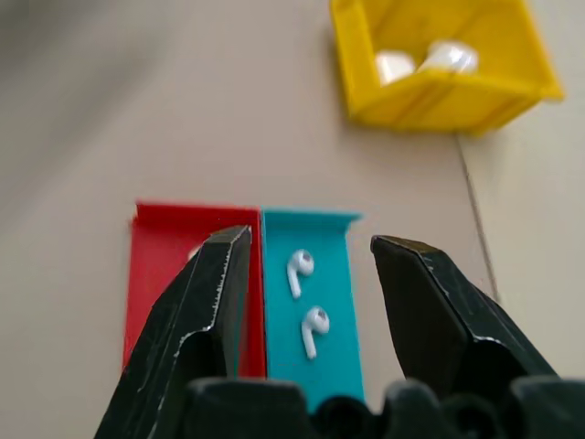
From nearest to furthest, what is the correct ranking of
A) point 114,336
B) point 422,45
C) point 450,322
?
point 450,322 < point 114,336 < point 422,45

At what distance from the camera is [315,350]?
0.220m

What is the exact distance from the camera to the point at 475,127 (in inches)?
12.53

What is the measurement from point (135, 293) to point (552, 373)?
0.657 feet

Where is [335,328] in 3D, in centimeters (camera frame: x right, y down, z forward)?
(3.2, 7.2, 23.1)

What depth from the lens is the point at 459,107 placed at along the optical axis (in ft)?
0.927

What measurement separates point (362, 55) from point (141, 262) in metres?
0.218

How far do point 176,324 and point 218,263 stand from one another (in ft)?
0.050

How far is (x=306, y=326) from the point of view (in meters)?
0.220

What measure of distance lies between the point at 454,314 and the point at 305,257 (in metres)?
0.172

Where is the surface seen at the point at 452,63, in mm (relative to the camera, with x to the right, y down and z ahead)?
(142, -132, 306)

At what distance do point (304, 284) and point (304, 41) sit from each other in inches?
8.45

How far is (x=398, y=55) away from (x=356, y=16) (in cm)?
5.5

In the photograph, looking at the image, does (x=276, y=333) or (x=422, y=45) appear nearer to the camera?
(x=276, y=333)

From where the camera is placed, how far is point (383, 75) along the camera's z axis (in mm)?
301

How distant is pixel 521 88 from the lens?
0.882ft

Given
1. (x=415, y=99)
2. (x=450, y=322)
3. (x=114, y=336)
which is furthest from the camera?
(x=415, y=99)

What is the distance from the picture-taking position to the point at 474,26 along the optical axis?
0.334 metres

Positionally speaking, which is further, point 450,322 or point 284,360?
point 284,360

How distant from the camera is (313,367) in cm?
21.7

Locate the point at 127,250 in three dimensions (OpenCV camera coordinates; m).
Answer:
(-0.097, 0.020, 0.219)

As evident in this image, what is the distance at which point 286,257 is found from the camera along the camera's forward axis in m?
0.233

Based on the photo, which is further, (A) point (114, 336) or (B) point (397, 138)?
(B) point (397, 138)
